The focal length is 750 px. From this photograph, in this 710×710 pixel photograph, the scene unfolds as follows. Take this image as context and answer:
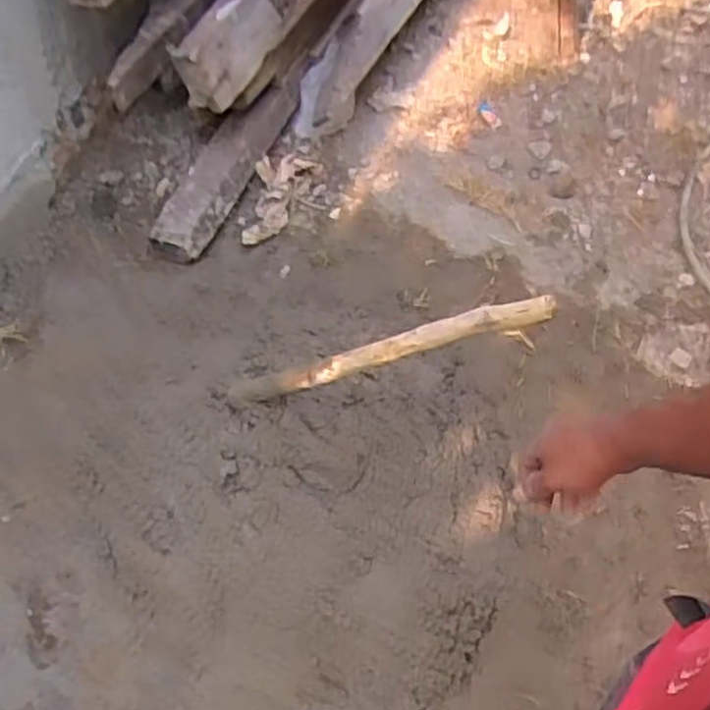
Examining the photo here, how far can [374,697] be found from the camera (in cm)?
124.7

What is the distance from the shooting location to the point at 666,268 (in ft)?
6.14

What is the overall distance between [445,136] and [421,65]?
0.26 m

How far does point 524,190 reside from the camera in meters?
1.95

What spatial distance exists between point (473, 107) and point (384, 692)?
1.52 metres

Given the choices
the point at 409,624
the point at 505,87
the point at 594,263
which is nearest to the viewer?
the point at 409,624

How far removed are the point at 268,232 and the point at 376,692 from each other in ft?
3.46

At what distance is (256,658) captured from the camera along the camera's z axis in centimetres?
127.2

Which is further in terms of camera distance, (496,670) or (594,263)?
(594,263)

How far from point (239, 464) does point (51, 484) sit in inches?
18.58

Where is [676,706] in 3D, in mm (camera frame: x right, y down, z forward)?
(157, 172, 343)

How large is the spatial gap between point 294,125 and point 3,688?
1.44m

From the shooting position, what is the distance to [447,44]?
2172 mm

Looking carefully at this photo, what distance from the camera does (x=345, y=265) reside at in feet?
5.85

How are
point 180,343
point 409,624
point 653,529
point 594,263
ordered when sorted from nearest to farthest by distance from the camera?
1. point 409,624
2. point 653,529
3. point 180,343
4. point 594,263

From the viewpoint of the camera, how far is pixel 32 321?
5.506 ft

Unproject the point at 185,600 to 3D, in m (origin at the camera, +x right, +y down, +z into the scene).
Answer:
(-0.294, 0.431, 1.290)

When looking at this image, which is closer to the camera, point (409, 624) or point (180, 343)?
point (409, 624)

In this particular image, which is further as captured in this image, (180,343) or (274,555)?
(180,343)

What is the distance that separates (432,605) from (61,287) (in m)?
1.11

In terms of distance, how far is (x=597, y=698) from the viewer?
1252 mm

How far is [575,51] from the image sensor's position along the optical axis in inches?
88.70

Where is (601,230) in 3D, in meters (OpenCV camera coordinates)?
(0.625, -0.309, 1.895)
